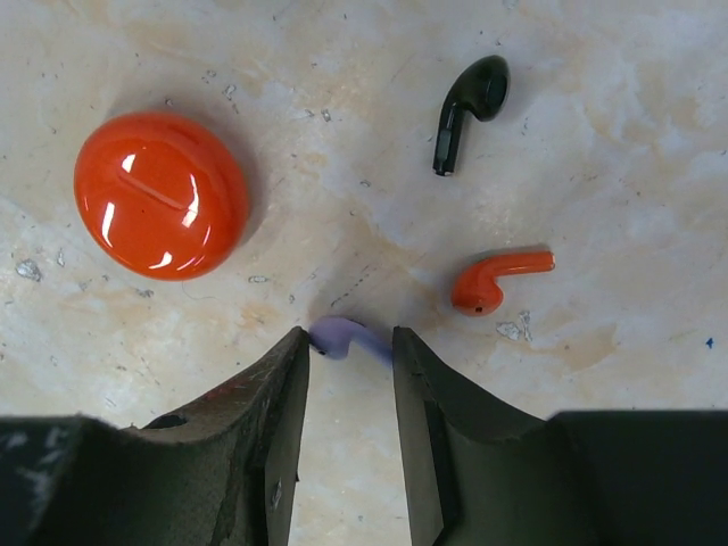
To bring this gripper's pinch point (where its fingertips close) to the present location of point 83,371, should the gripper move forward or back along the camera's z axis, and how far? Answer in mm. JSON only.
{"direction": "forward", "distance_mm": 27}

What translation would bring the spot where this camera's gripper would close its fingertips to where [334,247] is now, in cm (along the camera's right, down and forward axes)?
(-0.5, -2.9, -0.6)

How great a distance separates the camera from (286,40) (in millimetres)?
119

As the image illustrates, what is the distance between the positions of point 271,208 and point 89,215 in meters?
0.051

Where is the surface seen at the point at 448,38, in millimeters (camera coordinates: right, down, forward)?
(22, -62, 115)

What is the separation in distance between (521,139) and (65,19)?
0.431ft

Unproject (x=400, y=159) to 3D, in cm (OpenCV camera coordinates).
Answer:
(1.1, -3.4, 12.9)

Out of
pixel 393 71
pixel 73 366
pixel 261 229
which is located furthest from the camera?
pixel 73 366

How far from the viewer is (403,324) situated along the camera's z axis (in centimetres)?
15.2

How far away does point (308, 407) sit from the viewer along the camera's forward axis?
17.1 cm

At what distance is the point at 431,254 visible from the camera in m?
0.140

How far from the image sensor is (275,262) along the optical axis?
14.7 centimetres

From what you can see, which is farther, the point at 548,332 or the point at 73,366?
the point at 73,366

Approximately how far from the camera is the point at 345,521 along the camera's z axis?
0.642 ft

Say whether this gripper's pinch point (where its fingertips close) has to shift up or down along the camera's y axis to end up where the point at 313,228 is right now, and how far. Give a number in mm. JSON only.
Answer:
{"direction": "up", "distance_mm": 35}

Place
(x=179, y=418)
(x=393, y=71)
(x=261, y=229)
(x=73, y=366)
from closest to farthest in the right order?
(x=179, y=418)
(x=393, y=71)
(x=261, y=229)
(x=73, y=366)

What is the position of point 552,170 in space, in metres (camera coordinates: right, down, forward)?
(0.053, -0.030, 0.126)

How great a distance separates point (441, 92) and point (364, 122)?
0.023 metres

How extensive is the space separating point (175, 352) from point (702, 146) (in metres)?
0.181

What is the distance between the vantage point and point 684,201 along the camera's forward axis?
0.412ft

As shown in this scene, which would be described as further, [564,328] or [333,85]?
[564,328]

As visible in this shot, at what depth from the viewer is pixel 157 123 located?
0.382 ft

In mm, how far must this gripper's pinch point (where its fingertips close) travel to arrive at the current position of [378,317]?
11

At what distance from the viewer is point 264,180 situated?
0.136m

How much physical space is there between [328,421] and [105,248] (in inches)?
3.91

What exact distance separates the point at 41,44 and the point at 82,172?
0.041 metres
